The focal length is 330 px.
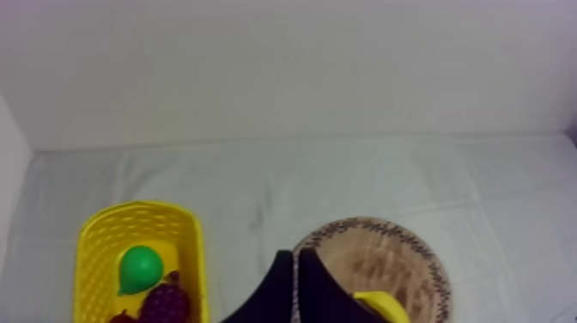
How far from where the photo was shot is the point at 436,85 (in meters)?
0.66

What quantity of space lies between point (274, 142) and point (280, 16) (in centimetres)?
29.2

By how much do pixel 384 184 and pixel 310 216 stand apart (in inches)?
7.09

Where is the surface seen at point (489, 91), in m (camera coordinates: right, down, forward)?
(0.494, -0.180, 0.693)

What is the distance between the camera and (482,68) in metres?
0.64

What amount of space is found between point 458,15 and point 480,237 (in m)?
0.45

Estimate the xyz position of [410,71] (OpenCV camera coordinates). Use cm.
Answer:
(24.8, -18.8, 62.3)

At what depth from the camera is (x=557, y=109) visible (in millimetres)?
780

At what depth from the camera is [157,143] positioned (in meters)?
0.67

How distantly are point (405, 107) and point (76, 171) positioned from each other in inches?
28.91

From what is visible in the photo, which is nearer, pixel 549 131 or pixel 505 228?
pixel 505 228

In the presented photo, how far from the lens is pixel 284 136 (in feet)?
2.33

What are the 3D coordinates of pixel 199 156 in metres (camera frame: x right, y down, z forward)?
(-0.185, -0.017, 0.680)

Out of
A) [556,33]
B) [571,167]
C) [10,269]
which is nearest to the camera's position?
[10,269]

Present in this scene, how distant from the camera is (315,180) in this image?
0.67 meters

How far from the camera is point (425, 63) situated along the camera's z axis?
610mm

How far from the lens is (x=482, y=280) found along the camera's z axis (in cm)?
54.5

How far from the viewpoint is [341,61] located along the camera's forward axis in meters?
0.59

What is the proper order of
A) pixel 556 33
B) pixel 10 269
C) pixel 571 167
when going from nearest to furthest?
1. pixel 10 269
2. pixel 556 33
3. pixel 571 167

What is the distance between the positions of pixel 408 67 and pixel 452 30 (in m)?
0.12

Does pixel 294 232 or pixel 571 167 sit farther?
pixel 571 167

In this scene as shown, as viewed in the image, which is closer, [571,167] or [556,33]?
[556,33]

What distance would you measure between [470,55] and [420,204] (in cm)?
34.0
